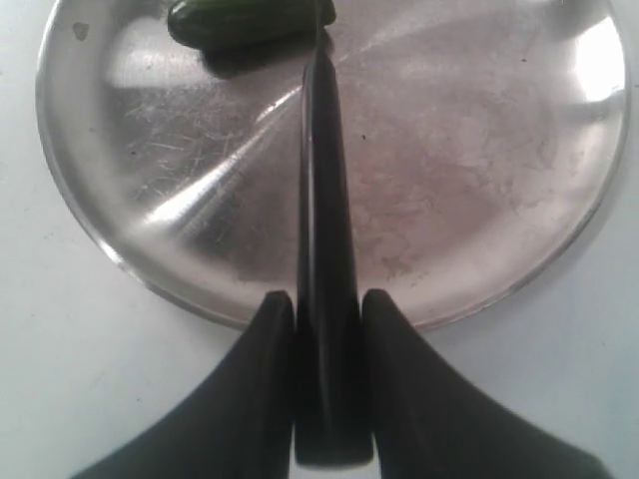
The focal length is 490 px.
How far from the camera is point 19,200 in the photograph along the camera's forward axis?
21.2 cm

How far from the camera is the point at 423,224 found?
0.205 meters

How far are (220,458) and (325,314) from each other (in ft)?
0.156

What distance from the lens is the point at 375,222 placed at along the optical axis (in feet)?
0.676

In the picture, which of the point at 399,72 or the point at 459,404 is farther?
the point at 399,72

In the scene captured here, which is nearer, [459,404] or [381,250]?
[459,404]

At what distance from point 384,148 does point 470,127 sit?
4.0 cm

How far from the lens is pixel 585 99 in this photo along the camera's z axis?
0.726 feet

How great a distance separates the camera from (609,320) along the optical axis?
0.192m

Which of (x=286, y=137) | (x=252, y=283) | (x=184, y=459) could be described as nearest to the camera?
(x=184, y=459)

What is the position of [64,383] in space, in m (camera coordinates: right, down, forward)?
(-0.095, 0.061, 0.186)

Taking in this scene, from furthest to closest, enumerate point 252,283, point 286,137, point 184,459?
point 286,137 → point 252,283 → point 184,459

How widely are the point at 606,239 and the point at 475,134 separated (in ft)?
0.225

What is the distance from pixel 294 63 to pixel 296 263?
0.099 metres

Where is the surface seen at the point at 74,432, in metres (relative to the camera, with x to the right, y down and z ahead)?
(-0.089, 0.077, 0.180)

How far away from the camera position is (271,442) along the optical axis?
0.213 ft

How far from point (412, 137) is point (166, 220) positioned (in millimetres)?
113

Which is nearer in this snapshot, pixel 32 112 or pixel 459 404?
pixel 459 404

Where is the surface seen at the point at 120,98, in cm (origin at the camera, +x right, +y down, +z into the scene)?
(-9.1, -5.6, 22.8)

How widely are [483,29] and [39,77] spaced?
207 millimetres

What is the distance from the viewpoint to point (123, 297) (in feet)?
0.646

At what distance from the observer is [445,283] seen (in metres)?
0.193

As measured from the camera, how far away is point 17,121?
0.225m
